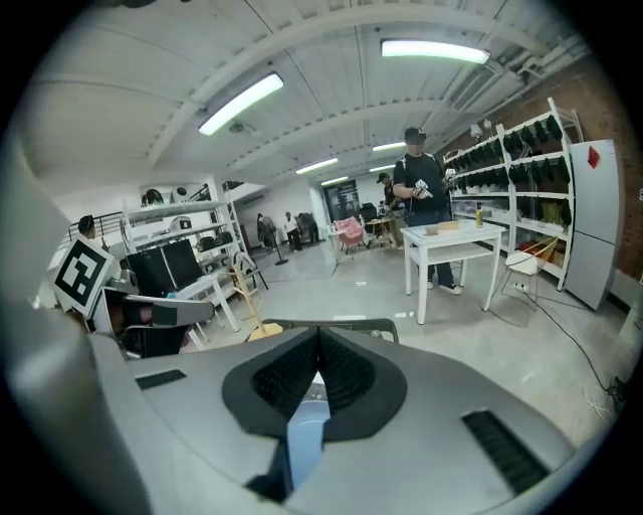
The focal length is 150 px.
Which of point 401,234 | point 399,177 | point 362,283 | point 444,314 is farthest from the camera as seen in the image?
point 401,234

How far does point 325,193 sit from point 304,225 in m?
1.497

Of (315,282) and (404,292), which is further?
(315,282)

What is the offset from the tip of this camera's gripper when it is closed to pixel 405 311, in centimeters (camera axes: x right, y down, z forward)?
(86.6, 52.8, 127.6)

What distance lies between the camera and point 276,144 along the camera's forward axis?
8.597ft

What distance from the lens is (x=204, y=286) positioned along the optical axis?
52.85 inches

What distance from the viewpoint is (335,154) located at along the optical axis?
4.162m

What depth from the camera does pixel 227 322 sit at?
1.851 meters

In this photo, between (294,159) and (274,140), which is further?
(294,159)

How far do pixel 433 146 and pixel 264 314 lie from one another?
6.299 metres

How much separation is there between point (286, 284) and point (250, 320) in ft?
3.511

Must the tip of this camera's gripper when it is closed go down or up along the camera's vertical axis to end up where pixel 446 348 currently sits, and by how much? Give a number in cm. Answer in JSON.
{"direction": "down", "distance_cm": 65.6}

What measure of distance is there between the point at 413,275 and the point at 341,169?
4.932m

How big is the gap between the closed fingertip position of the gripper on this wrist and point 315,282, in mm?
2551

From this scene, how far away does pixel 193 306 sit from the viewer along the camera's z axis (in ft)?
0.486

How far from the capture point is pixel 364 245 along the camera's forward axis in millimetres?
4136

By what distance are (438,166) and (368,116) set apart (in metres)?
1.850

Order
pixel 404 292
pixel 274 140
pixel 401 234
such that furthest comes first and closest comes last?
pixel 401 234 → pixel 274 140 → pixel 404 292

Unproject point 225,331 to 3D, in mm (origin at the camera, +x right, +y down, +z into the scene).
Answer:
(-1242, 995, 1645)

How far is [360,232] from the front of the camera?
374.1 centimetres

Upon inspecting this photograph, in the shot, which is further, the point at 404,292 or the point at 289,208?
the point at 289,208

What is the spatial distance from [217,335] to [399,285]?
2.460 m

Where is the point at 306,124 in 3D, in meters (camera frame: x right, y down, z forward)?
(-0.279, -2.495, 2.365)

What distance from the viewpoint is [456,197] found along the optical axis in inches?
105.03

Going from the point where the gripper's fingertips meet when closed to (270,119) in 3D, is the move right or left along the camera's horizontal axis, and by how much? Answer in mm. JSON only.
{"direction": "left", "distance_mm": 840}

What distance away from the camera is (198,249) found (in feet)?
7.495

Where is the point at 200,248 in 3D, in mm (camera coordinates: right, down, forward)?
(-2147, -100, 2268)
